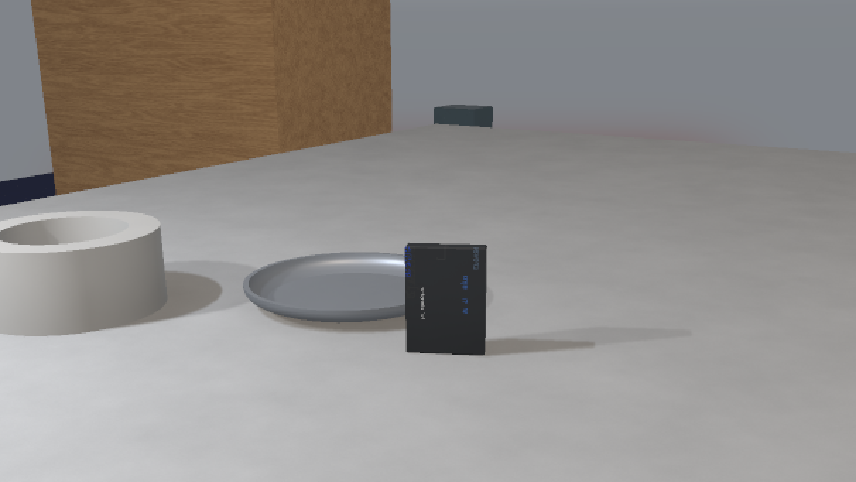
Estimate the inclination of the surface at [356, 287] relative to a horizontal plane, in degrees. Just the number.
0
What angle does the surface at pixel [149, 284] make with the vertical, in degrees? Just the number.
0
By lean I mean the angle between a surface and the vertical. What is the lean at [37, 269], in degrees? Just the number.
0
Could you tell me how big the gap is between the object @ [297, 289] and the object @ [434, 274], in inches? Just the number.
1.1
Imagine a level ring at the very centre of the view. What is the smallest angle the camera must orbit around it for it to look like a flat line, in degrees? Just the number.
14
